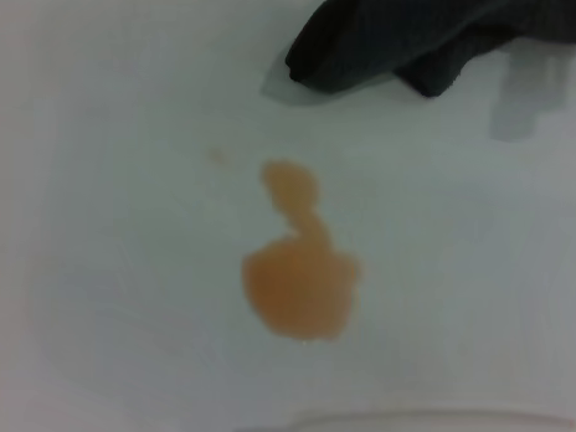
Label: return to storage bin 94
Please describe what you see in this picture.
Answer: An orange-brown patch that looks like a spill sits on a pale surface, with a dark object coming in from the top.
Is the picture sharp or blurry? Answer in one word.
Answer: Blurry
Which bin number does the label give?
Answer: Bin 94
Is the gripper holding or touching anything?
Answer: A dark object comes in at the top edge, but it isn't clear whether it is part of the gripper or something being held.
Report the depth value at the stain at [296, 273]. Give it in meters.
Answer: 0.257 m
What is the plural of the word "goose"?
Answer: The plural of "goose" is "geese".
